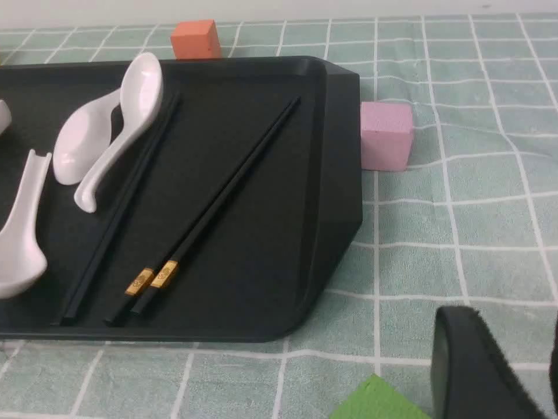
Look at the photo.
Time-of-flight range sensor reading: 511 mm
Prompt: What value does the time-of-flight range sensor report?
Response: 511 mm

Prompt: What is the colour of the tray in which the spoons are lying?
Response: The tray is black.

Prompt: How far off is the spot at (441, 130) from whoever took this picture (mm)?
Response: 407 millimeters.

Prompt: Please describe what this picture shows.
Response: The picture shows a black tray containing white spoons and black chopsticks on a pale green checked cloth, with several coloured blocks nearby and part of a black gripper at the lower right.

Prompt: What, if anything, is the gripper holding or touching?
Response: Nothing that can be seen.

